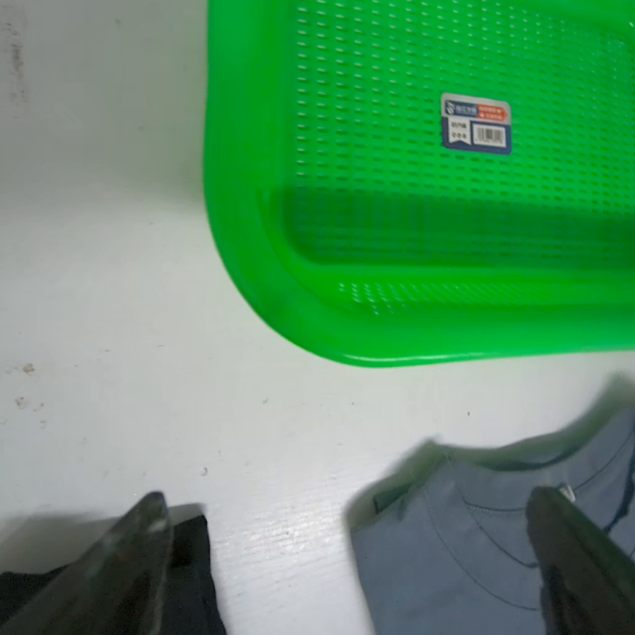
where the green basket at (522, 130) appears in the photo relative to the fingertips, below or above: above
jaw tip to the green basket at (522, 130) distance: 28 cm
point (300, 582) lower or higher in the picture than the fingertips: lower
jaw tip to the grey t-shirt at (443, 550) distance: 20 cm
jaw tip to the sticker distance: 26 cm
